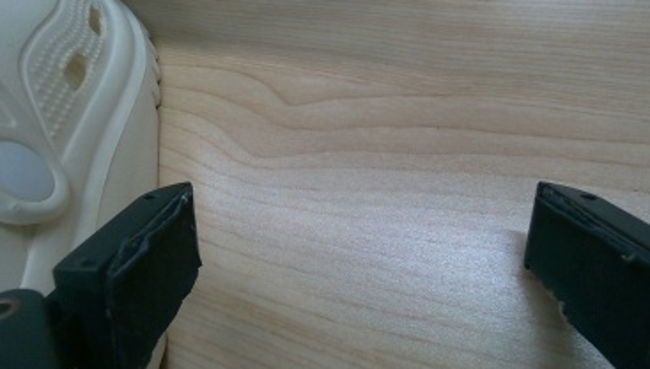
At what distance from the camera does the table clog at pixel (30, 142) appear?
Its depth is about 9.7 cm.
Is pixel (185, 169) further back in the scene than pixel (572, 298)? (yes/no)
yes
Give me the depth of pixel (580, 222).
Around 7.2 cm.
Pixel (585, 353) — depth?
About 9.3 cm from the camera.
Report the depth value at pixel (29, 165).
Close to 9.3 cm.
